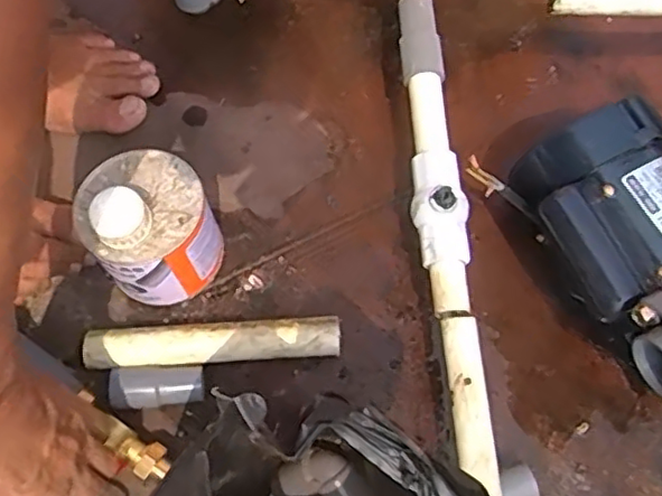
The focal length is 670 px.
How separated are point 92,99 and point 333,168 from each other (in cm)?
23.8

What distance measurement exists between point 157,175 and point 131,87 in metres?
0.150

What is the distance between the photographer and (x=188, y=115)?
0.657 metres

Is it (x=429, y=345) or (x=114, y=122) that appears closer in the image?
(x=429, y=345)

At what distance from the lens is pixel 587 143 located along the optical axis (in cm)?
52.3

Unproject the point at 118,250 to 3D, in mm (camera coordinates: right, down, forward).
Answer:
(-160, 2, 506)

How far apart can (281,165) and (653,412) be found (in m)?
0.392

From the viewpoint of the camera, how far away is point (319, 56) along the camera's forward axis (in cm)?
70.4

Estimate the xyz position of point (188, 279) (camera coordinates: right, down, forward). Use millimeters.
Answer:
(-116, 26, 551)

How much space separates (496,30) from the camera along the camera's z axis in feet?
2.277

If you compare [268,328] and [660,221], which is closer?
[660,221]

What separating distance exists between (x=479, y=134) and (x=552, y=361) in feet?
0.756

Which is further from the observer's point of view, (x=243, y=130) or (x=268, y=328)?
(x=243, y=130)

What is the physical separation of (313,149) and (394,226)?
0.358 ft

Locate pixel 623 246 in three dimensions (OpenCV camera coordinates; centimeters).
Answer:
(21.0, -0.1, 48.1)

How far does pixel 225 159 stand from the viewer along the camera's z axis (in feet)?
2.110

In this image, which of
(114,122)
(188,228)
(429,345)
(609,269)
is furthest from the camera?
(114,122)

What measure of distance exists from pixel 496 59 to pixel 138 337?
0.444 metres

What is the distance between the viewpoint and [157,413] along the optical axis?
0.559m

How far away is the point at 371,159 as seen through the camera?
25.50 inches

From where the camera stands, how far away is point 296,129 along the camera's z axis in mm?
658

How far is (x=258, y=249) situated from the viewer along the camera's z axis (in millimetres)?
612

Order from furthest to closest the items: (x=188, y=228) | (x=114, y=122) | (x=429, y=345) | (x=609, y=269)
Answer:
(x=114, y=122), (x=429, y=345), (x=188, y=228), (x=609, y=269)
